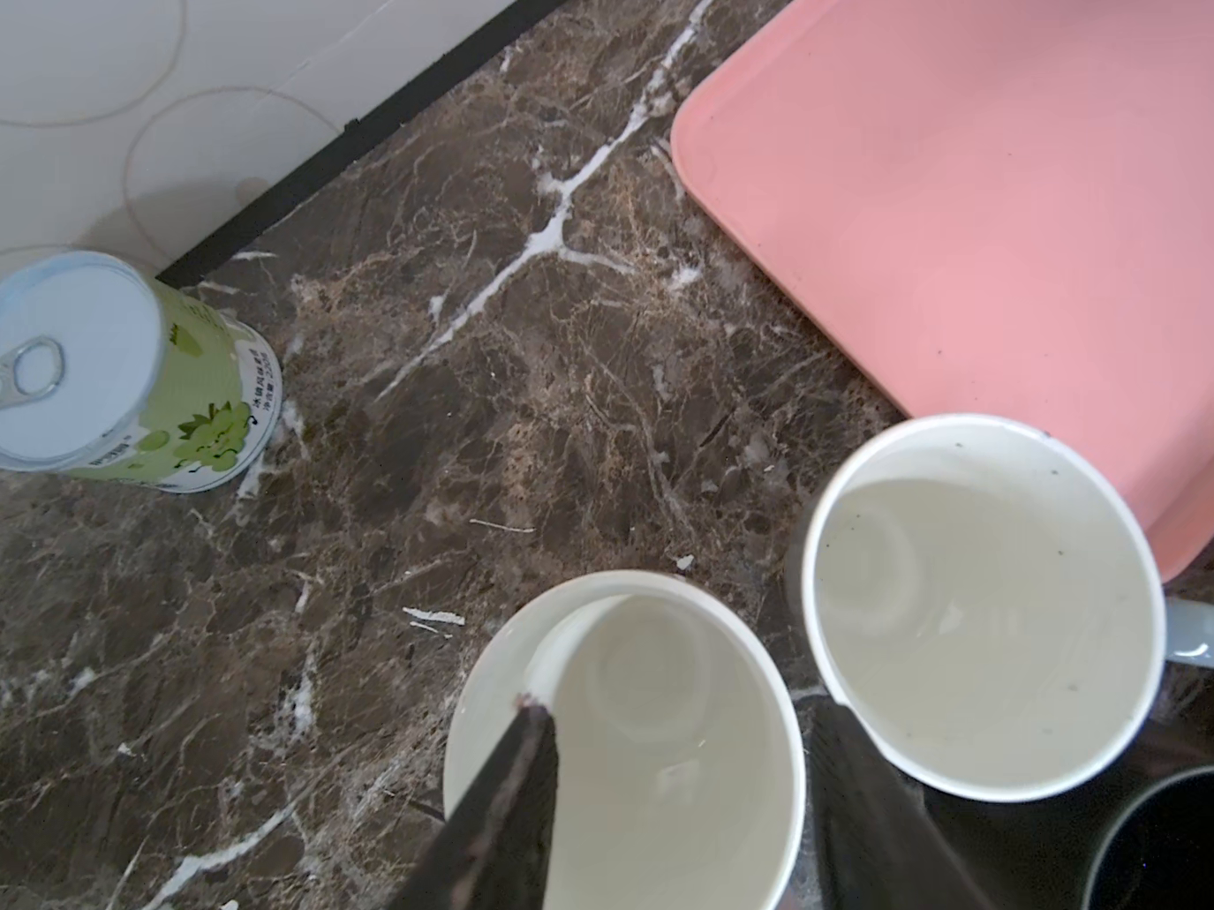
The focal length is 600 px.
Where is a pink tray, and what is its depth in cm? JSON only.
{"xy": [1107, 194], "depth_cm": 26.3}
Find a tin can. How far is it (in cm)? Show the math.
Position in the image: (106, 378)
Endpoints: (102, 479), (131, 267)
Apparent span = √((131 − 102)² + (479 − 267)²) = 214 px
Physical span ≈ 7.1 cm
Distance = focal length × physical span ÷ apparent span = 600 × 7.1 ÷ 214 = 19.9 cm
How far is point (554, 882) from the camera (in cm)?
14.4
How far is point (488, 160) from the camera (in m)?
0.287
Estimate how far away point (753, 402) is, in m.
0.254
